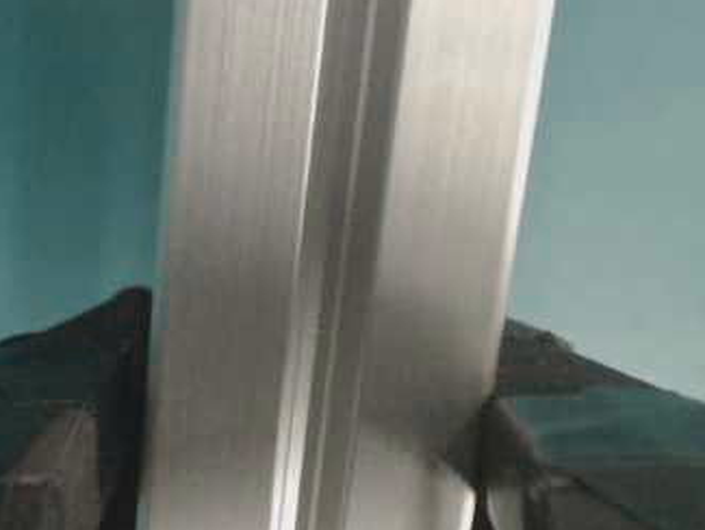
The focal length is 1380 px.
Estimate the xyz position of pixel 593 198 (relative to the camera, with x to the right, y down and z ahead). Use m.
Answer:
(0.042, -0.011, 0.241)

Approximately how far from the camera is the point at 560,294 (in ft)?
0.81

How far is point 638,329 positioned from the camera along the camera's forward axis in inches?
9.78

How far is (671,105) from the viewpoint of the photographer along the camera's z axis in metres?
0.24

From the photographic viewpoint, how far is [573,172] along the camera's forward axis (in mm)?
239

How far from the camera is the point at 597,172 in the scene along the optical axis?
0.24m

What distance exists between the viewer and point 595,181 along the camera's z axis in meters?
0.24

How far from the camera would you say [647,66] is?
0.765 ft

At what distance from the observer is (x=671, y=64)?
9.19 inches

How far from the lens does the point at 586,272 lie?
24.5 centimetres
